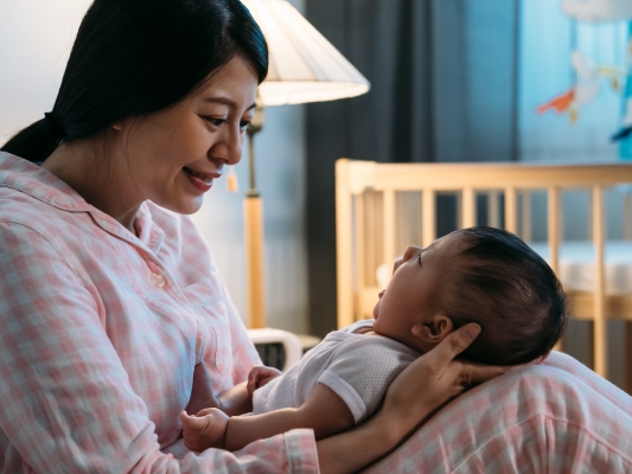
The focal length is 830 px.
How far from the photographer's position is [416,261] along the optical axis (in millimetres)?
1066

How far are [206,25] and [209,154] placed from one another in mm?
172

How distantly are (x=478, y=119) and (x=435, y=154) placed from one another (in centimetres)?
20

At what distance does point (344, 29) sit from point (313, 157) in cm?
50

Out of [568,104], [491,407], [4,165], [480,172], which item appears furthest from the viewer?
[568,104]

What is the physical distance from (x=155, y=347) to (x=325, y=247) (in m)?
2.29

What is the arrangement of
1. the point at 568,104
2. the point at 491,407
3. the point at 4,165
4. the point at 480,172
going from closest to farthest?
the point at 491,407, the point at 4,165, the point at 480,172, the point at 568,104

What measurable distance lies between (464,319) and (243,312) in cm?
206

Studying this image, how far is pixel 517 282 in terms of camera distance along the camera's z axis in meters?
0.96

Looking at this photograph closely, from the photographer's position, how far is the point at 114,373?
85 cm

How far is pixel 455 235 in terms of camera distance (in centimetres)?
104

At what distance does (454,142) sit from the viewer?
9.69 ft

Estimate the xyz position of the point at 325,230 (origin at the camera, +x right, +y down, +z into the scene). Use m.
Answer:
(0.04, -0.03, 3.27)

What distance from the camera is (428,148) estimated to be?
3.00m

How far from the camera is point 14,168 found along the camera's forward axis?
1038mm

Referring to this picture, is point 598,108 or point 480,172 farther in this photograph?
point 598,108

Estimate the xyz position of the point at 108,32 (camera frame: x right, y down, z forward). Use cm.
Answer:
(-26, -25, 102)

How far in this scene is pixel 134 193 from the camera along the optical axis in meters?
1.11

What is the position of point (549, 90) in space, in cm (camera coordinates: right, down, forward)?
(82, -51, 293)

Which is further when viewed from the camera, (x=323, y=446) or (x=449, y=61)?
(x=449, y=61)

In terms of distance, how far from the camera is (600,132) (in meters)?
2.90

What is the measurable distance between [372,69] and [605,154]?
875mm

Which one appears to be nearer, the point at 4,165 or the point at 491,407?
the point at 491,407
